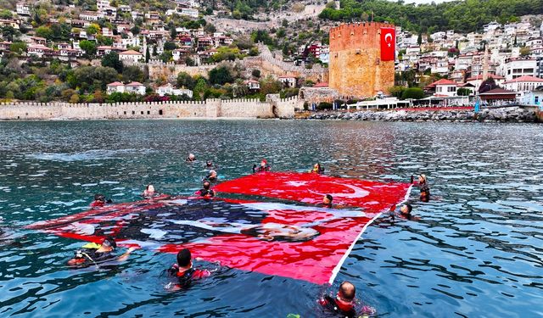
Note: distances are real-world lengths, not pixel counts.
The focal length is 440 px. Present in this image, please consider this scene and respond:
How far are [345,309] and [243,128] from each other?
46.9m

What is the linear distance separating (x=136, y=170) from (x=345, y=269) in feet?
49.2

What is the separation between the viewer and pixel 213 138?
38469 millimetres

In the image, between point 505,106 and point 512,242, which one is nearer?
point 512,242

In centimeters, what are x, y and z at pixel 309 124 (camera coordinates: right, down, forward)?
(489, -450, 5741)

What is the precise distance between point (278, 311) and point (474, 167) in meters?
16.2

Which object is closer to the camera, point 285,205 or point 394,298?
point 394,298

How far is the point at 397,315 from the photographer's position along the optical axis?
6520 millimetres

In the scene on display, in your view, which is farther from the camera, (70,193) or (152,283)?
(70,193)

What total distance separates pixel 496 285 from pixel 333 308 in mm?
3106

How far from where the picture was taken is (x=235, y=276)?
7.82 m

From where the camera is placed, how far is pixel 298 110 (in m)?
77.3

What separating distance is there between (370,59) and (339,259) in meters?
72.8

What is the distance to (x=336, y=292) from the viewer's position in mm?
7148

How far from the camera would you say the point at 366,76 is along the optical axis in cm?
7769

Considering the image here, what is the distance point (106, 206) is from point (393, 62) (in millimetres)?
72605

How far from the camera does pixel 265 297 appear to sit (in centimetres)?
706

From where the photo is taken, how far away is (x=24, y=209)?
12828 mm

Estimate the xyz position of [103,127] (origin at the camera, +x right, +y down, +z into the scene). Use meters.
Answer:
(-21.50, -4.01, 56.62)

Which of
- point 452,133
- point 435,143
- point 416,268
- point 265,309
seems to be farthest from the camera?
point 452,133

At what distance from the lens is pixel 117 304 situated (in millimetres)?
6855

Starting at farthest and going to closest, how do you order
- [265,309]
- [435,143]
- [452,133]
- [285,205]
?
[452,133]
[435,143]
[285,205]
[265,309]

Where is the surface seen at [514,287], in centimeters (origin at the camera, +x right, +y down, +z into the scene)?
(407, 216, 743)
